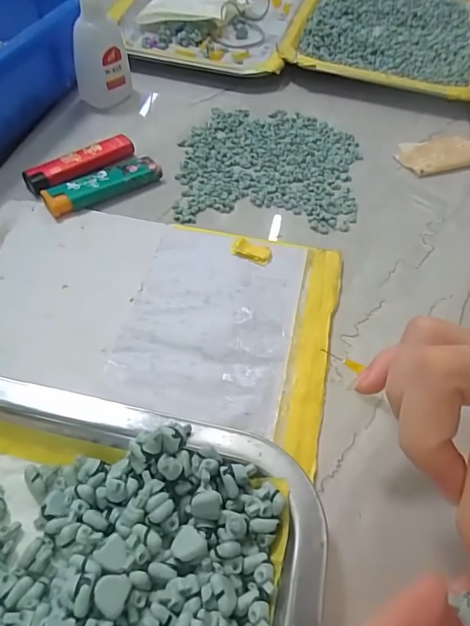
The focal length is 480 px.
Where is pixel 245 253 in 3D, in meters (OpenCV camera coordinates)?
(0.006, -0.036, 0.290)

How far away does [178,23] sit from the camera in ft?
1.573

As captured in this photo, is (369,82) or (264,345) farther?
(369,82)

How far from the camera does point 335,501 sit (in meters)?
0.210

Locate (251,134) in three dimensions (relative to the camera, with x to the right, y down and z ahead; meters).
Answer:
(0.013, -0.140, 0.375)

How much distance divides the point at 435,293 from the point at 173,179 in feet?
0.626

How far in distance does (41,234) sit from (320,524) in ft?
0.755

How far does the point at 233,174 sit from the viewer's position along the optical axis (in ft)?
1.128

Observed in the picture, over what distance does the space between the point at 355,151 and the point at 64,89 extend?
0.240 metres

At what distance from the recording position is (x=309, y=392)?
0.786 ft

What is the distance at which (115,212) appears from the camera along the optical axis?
1.036 ft

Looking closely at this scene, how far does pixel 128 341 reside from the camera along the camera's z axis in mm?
250

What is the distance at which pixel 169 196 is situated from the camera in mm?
332

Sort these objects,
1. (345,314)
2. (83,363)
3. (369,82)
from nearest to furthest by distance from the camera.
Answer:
1. (83,363)
2. (345,314)
3. (369,82)

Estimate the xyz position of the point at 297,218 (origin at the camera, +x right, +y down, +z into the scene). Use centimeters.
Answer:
(4.2, -6.3, 32.1)

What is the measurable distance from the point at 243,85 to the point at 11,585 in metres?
0.399

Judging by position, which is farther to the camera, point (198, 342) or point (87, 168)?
point (87, 168)

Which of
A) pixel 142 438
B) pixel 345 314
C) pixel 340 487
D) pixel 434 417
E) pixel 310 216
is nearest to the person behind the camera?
pixel 434 417

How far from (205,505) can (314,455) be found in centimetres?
6.1

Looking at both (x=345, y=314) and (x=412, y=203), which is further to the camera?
(x=412, y=203)

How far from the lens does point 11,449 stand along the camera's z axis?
0.703 feet

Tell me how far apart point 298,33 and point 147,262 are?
12.77 inches

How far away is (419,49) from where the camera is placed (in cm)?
47.1
